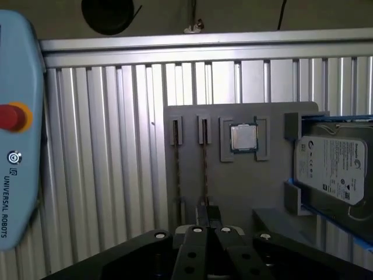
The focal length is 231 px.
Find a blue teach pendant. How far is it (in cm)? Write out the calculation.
Position in the image: (17, 146)
Edge pixels: (22, 15), (22, 234)
Size in the image = 234 - 15 = 219 px
Actual size ≈ 26.9 cm
Depth = focal length · actual size / size in the image = 231 · 26.9 / 219 = 28.4 cm
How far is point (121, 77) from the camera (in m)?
0.31
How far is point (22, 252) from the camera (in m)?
0.32
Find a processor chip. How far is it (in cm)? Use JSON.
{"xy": [244, 139], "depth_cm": 29.6}
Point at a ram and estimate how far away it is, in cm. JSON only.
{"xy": [205, 169], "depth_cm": 30.7}
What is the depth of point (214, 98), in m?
0.31
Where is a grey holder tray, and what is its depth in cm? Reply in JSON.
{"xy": [245, 186], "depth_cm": 31.3}
